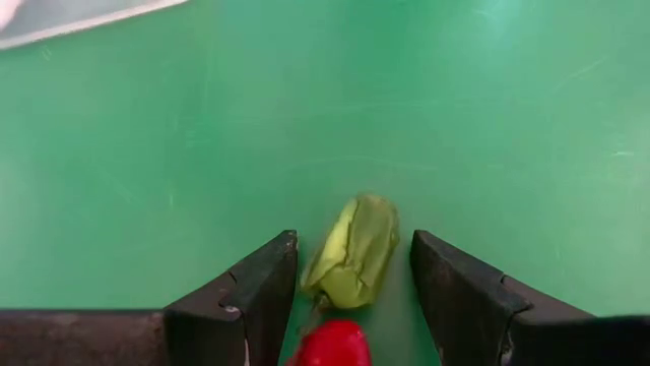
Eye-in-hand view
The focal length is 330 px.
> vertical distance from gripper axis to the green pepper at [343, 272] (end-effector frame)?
0.3 cm down
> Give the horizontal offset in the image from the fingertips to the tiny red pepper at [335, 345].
0.8 cm to the left
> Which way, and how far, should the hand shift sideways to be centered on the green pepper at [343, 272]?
0.5 cm to the left
